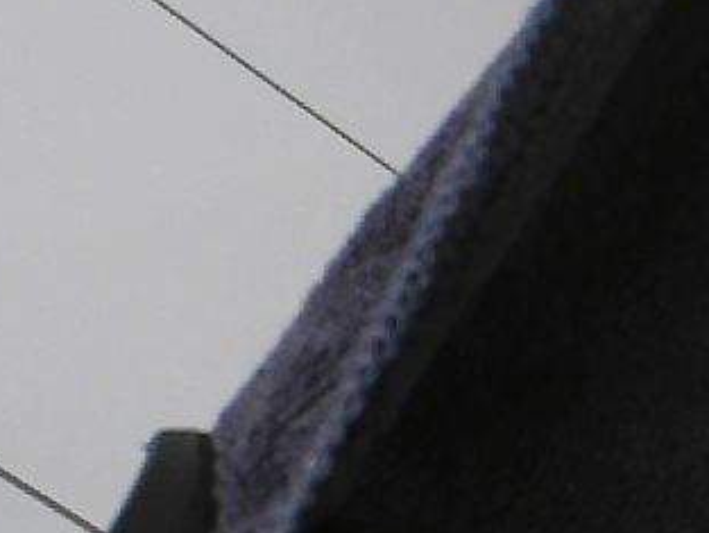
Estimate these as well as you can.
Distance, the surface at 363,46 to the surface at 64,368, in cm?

Roughly 29.0 centimeters in a straight line.

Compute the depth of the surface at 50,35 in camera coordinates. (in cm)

Roughly 69.1 centimeters from the viewpoint.

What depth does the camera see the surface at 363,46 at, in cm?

About 74.7 centimeters from the camera.

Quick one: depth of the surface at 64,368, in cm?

Somewhere near 71.1 centimeters.

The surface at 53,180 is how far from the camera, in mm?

About 702 millimeters.

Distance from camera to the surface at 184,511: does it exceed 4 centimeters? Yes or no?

yes

